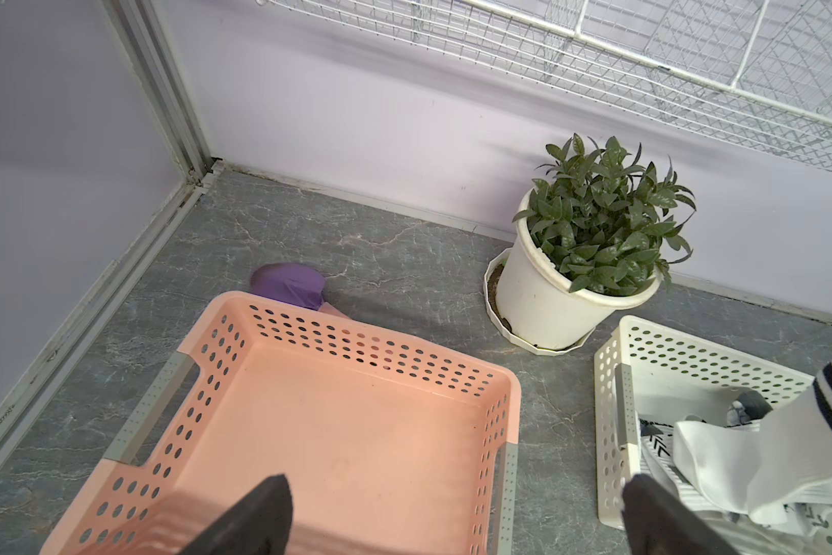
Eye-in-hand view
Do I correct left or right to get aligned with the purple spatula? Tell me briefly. left
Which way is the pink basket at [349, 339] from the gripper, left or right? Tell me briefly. Left.
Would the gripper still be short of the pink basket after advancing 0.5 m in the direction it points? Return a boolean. false
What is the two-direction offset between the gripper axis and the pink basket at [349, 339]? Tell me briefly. It's 0.102 m to the left and 0.102 m down.
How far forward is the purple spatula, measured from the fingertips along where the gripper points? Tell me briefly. That'd be 0.314 m.
